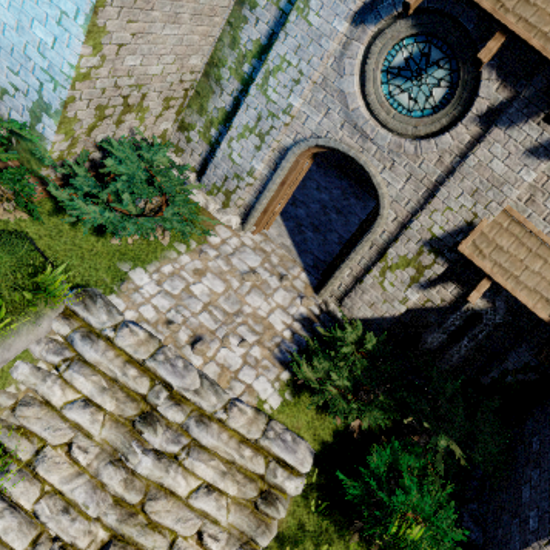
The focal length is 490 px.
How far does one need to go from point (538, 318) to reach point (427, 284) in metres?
2.00

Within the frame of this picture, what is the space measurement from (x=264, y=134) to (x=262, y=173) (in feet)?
2.60

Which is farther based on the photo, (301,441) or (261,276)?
(261,276)

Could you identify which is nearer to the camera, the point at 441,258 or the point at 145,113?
the point at 441,258

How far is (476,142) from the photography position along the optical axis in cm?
752

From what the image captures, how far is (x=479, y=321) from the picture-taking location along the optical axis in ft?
28.5

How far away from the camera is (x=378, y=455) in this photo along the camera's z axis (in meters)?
7.76

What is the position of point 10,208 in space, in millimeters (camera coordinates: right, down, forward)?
(-4036, -1056, 8133)

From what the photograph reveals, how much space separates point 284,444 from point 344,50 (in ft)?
21.2

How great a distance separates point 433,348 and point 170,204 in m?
5.60

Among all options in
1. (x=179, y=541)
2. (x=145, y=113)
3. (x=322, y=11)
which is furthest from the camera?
(x=145, y=113)

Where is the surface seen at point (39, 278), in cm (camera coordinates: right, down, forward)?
(-315, 1, 717)

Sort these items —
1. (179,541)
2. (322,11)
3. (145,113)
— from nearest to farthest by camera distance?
(179,541) → (322,11) → (145,113)

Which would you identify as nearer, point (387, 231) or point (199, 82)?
point (387, 231)

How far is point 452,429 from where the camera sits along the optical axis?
7681mm

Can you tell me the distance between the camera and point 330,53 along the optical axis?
26.3 ft

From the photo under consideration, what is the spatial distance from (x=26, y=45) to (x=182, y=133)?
343 centimetres

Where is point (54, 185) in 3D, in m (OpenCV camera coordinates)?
(-3.28, -1.38, 7.87)

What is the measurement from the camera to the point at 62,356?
7.61 metres

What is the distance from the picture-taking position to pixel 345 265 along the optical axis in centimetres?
945

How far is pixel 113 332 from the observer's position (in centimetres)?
781

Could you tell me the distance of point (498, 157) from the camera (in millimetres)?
7353

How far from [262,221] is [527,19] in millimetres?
5942
